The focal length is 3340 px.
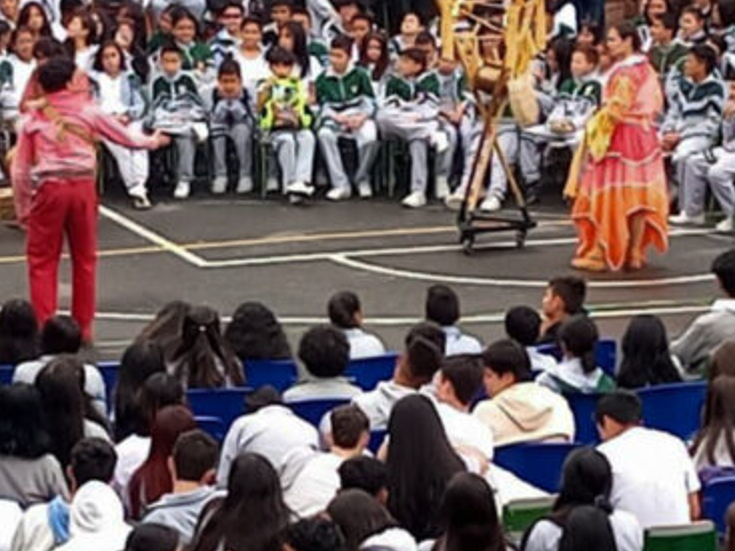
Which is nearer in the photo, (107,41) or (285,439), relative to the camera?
(285,439)

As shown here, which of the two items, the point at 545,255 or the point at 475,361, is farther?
the point at 545,255

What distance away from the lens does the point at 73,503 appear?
45.3ft

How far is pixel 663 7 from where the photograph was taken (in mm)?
28537

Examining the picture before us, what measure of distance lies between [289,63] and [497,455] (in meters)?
12.0

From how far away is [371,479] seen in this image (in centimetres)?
1369

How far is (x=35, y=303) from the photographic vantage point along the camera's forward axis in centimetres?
2172

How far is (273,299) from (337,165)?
380 cm

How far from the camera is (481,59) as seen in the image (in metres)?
24.9

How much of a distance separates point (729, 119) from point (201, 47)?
4.49 metres

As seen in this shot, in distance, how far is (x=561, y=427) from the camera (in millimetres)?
15531

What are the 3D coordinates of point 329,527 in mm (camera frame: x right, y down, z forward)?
(-148, 981, 12993)

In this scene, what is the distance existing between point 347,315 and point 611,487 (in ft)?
9.88

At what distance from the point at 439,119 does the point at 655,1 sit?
2826mm

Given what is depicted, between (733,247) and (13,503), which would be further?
(733,247)

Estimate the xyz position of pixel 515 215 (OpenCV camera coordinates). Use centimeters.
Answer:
(116, -47, 2620)

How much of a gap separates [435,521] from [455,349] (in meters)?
2.96

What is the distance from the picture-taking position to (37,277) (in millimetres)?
21653

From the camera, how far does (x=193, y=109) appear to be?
1070 inches

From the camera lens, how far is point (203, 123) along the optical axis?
2721cm

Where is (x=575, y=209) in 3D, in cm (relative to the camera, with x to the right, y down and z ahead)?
(152, -48, 2437)
